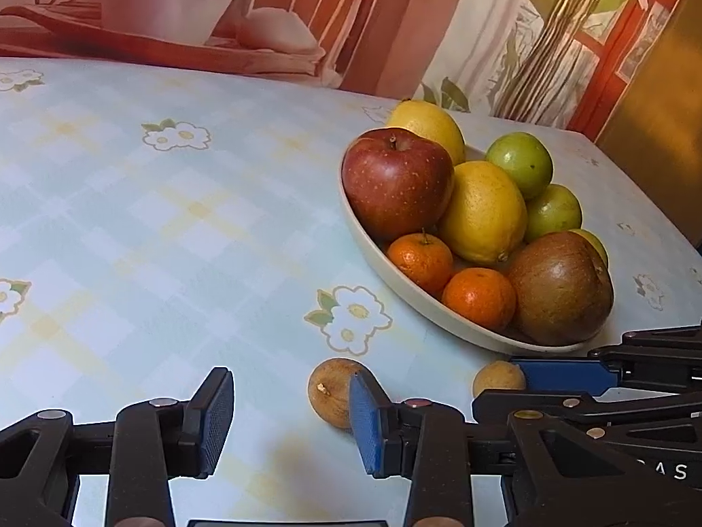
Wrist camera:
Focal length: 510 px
(1) What depth does the camera see the lemon near [420, 117] at in millimetres? A rough figure will do. Say it as you would aloud.
Solution: three hundred seven millimetres
(2) The red apple — how wide is it in reality in millimetres? A rough figure will do. Say it as you would aloud.
Solution: sixty millimetres
(3) How far from the camera would you say the small orange near [481, 295] is in millimetres? A rough figure will do. Say it as you would aloud.
Solution: two hundred thirty-five millimetres
(4) what is distance between the red apple near [398, 175] and the lemon near [420, 117]
[millimetres] A rough figure will do. Say it as you would aloud.
Solution: eighty-one millimetres
